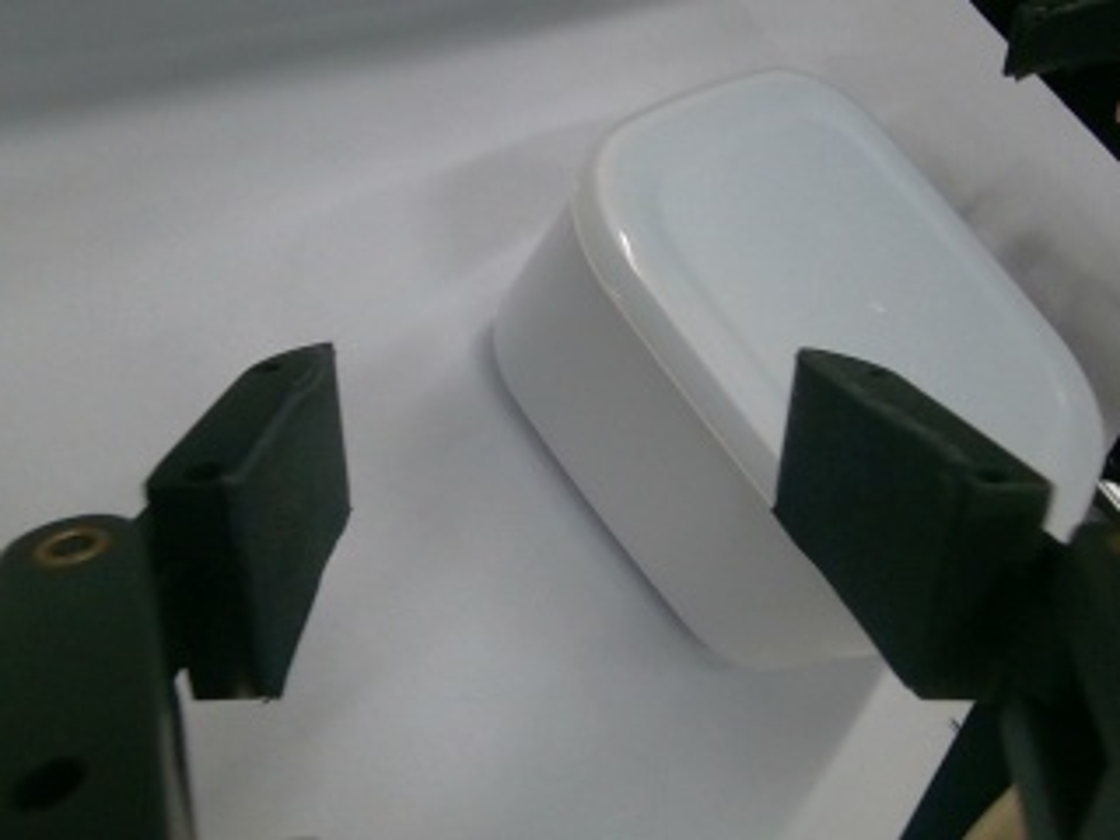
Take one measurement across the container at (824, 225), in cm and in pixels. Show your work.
Real size ≈ 11.9 cm
Opposite edges: (603, 517), (967, 232)
Size in the image = √((967 − 603)² + (517 − 232)²) = 462 px
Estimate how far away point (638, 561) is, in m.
0.183
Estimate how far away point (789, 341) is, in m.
0.147
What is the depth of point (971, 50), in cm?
43.2
